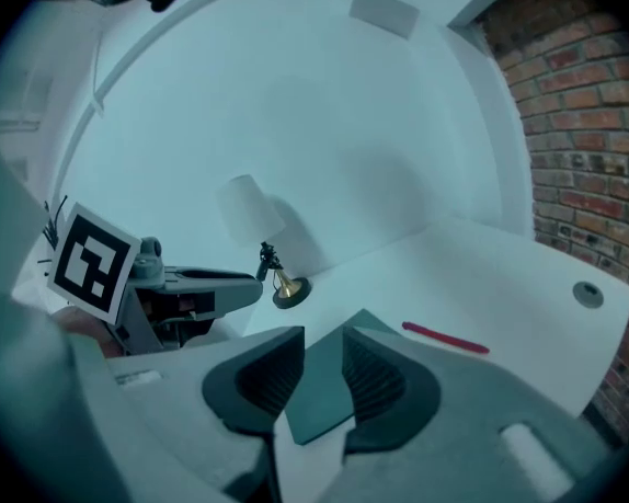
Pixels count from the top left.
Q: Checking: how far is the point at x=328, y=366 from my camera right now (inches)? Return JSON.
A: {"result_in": 10.4}
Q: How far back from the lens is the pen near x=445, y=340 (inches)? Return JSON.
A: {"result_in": 7.8}
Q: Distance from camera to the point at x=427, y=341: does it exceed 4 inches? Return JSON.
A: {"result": true}
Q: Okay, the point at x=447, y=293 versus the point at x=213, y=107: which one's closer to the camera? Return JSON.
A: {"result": "point at x=447, y=293"}
